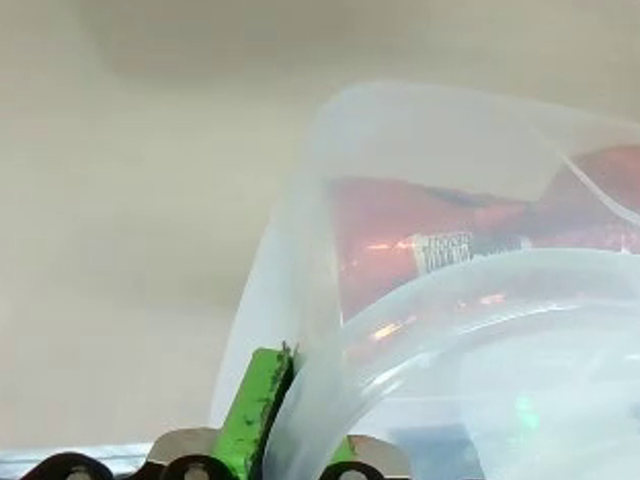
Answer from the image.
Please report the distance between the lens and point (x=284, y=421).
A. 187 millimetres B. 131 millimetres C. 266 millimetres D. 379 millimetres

B

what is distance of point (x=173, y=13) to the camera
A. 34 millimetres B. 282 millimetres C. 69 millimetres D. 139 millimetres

B

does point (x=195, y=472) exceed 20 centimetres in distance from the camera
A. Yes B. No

B

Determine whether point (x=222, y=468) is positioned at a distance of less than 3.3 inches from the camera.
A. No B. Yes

A

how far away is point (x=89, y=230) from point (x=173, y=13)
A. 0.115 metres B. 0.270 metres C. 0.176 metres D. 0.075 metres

A

